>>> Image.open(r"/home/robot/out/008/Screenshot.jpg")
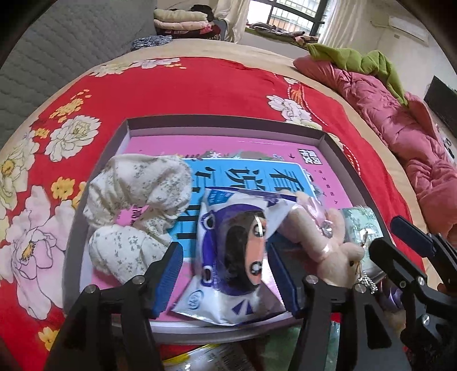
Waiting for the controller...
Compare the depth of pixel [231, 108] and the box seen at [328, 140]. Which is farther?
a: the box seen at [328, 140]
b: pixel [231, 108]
b
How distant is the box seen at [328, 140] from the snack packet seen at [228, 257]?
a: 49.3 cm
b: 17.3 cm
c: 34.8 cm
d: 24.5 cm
d
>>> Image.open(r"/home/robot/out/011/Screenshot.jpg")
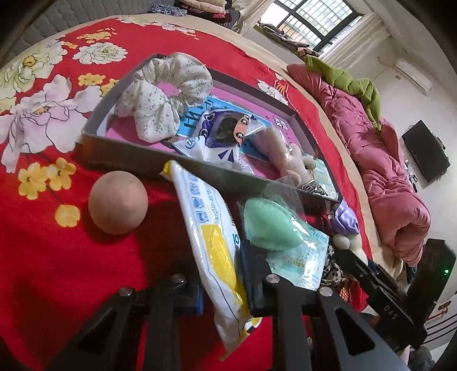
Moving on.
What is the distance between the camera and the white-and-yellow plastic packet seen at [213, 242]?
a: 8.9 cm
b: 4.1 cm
a
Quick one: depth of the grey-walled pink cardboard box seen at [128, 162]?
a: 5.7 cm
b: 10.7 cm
b
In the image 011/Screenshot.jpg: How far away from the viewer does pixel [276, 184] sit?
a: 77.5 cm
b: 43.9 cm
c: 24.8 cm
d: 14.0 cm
d
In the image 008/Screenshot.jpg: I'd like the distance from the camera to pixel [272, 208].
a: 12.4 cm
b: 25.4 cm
a
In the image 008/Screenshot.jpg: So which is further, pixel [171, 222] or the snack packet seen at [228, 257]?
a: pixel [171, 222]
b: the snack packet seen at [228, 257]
a
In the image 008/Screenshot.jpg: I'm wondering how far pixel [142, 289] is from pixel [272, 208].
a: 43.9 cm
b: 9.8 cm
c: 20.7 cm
b
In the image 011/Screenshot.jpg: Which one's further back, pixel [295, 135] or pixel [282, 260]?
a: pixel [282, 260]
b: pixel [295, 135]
b
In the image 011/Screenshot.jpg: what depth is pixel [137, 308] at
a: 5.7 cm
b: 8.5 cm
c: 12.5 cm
a
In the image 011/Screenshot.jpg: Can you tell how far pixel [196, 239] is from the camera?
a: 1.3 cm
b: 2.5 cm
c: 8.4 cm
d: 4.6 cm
c
